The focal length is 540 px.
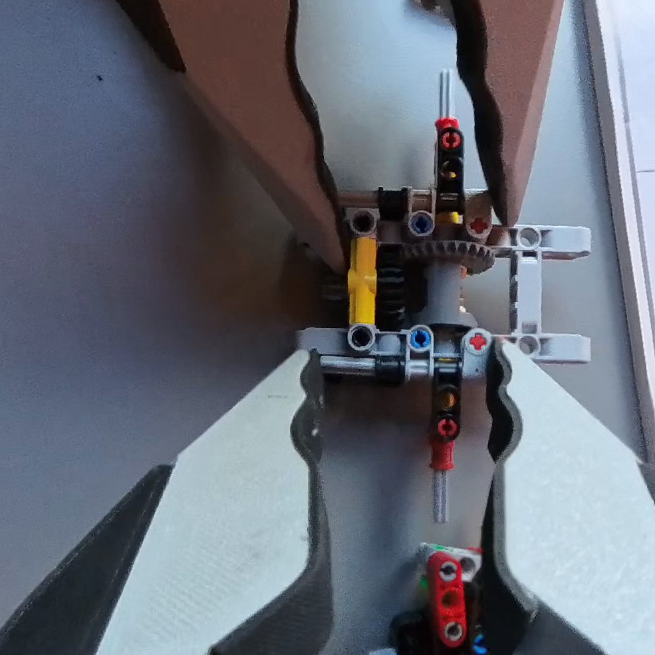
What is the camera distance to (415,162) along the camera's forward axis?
181 millimetres

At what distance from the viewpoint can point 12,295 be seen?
0.548 feet

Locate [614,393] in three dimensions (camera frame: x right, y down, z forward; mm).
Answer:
(100, 23, 170)

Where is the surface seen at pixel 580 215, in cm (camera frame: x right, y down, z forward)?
(9.0, -3.8, 18.2)

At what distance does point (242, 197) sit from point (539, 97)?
9.0 cm

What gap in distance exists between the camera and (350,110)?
7.22 inches

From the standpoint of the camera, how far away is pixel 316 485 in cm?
8.7

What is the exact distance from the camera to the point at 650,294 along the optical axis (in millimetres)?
173

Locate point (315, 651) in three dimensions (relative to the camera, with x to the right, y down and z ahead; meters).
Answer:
(-0.001, 0.048, 0.073)

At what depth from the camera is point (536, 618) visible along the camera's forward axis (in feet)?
0.197

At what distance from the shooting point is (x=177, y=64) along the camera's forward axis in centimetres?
12.1

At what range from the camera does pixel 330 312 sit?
170mm

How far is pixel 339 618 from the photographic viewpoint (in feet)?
0.499
